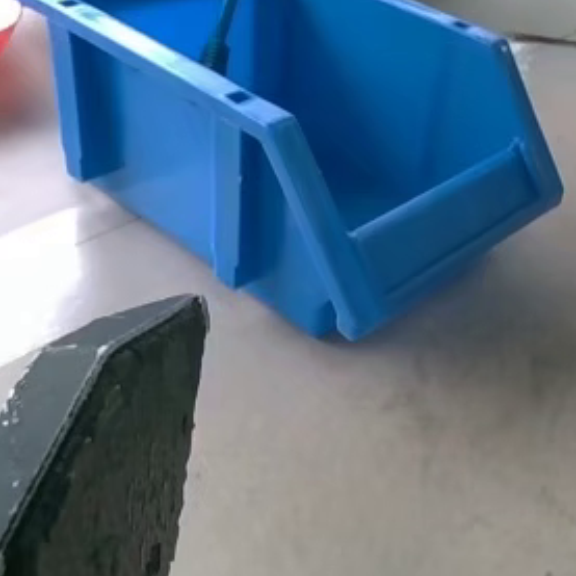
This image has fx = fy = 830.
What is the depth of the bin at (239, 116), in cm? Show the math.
Physical size ~ 16.4 cm
Edge pixels: (50, 38), (513, 230)
Size in pixels = sqrt((513 - 50)**2 + (230 - 38)**2) = 501 px
Distance from the camera = focal length * physical size / size in pixels = 830 * 16.4 / 501 = 27.2 cm
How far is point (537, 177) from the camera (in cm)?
26.7
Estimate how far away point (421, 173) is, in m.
0.299
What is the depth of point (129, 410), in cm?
7.6
